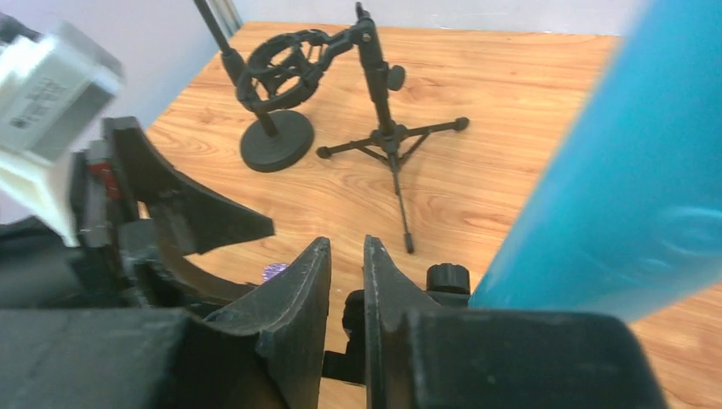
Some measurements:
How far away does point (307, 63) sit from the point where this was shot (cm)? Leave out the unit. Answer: 30.4
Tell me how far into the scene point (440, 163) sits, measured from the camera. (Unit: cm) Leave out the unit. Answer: 44.7
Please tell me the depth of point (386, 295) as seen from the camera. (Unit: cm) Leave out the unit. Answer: 8.6
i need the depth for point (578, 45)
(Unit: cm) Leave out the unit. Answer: 50.9
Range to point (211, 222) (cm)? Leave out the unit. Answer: 24.7
